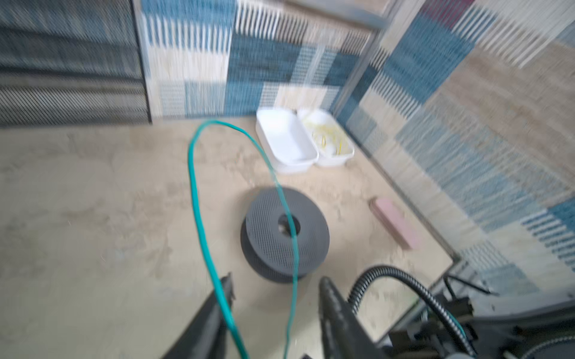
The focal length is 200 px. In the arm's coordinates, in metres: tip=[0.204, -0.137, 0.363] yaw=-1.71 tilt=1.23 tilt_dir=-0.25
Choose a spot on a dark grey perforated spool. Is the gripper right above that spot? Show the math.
Dark grey perforated spool: pixel (266, 244)
Spot straight below the gripper: (214, 351)
Error right in the image: about 0.068 m
Error up in the image: about 0.153 m
Image right, in the arm's axes = (cos(yaw), sin(yaw)) = (cos(-1.71), sin(-1.71)) = (-0.139, -0.990)
Image up, in the arm's axes = (-sin(yaw), cos(yaw)) = (0.990, -0.139)
Move = error right * image right + error up * image up = 0.068 * (-0.139, -0.990) + 0.153 * (0.990, -0.139) = (0.142, -0.089) m
Target = tip + move = (0.204, -0.137) + (0.142, -0.089) = (0.346, -0.226) m
Distance to move = sqrt(0.142^2 + (-0.089)^2) = 0.168 m
Lined up (within 0.02 m)? 0.168 >= 0.02, so no
